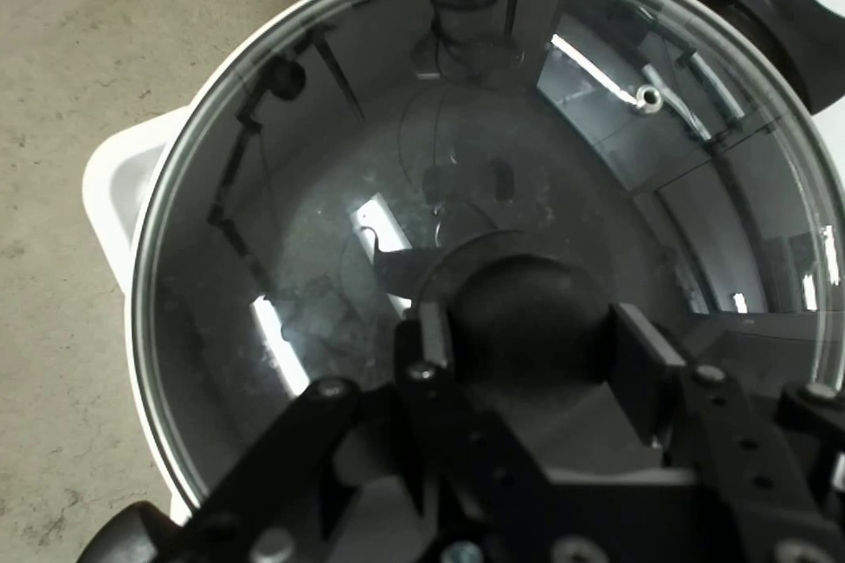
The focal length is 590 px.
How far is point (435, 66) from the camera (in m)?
0.222
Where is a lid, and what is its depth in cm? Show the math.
Position in the image: (442, 119)
Edges: (135, 268), (822, 148)
Size in the image = √((822 − 135)² + (268 − 148)²) = 697 px
Real size ≈ 25.2 cm
Distance from the camera = focal length × real size ÷ size in the image = 590 × 25.2 ÷ 697 = 21.3 cm
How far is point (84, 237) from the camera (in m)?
1.034
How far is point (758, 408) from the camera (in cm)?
12.3
